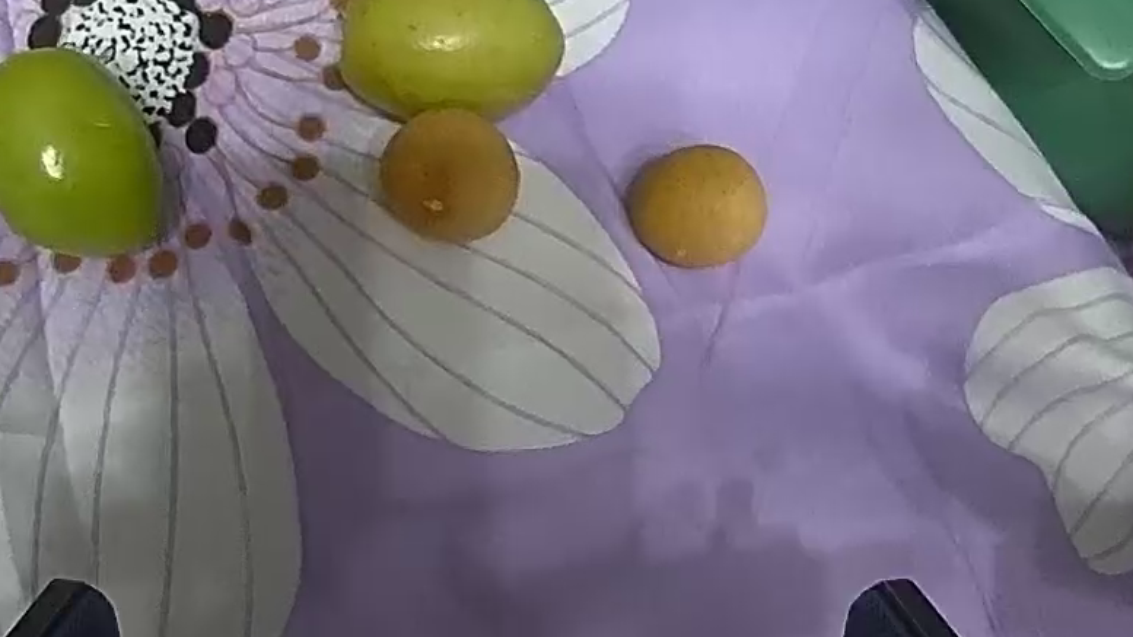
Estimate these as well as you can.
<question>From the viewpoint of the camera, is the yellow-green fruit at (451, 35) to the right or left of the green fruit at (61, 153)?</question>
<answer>right</answer>
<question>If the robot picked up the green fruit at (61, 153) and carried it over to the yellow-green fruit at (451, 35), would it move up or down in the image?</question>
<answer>up</answer>
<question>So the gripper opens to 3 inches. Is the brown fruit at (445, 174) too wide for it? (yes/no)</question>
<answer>no</answer>
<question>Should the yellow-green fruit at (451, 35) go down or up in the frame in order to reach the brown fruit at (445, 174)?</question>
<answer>down</answer>
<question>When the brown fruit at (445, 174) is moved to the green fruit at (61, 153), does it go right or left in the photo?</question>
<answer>left</answer>
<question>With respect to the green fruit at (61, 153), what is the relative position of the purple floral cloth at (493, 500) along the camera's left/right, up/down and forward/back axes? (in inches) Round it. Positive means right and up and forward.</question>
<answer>[3, -2, 1]</answer>
